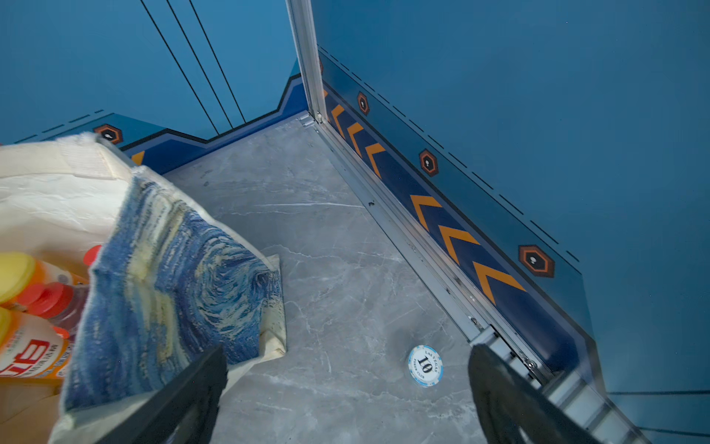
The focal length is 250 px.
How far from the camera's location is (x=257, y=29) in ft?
1.739

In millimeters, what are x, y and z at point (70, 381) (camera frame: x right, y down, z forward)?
(-151, 84, 135)

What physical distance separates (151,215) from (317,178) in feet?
1.249

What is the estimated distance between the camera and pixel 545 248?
11.41 inches

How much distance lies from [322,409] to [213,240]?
0.255 meters

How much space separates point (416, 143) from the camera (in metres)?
0.419

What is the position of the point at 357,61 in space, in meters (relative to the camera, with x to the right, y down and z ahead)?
(0.018, -0.269, 0.461)

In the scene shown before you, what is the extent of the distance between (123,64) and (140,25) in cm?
7.5

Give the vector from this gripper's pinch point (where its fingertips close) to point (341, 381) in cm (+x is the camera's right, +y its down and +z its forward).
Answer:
(-0.9, 16.6, 25.6)

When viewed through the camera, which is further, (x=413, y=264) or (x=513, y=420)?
(x=413, y=264)

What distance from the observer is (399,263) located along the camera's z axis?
43.6 centimetres

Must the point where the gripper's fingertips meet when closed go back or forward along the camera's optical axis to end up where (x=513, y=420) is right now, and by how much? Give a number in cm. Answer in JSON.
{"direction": "back", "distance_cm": 2.3}

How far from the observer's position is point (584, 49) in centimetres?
18.3

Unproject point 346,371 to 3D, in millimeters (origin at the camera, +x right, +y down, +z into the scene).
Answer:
(-1, 206, 357)

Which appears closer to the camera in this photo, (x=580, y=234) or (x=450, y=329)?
(x=580, y=234)

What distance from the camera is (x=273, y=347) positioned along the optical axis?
36.8 cm

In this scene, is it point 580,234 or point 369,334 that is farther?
point 369,334

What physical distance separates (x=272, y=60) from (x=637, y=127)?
630 millimetres

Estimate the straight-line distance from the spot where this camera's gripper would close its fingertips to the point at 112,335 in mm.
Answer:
158

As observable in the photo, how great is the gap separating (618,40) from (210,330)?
403mm

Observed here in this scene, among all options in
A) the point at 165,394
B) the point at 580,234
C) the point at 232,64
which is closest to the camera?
the point at 165,394

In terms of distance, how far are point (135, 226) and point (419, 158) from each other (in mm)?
389

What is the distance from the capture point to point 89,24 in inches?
15.95

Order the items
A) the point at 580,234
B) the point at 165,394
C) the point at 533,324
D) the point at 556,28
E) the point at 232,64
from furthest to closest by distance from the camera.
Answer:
the point at 232,64 → the point at 533,324 → the point at 580,234 → the point at 556,28 → the point at 165,394

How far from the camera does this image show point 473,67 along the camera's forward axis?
268mm

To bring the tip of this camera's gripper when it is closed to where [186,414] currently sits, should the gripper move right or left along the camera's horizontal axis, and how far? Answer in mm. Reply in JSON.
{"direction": "left", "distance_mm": 49}

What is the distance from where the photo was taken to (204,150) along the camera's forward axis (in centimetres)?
64.2
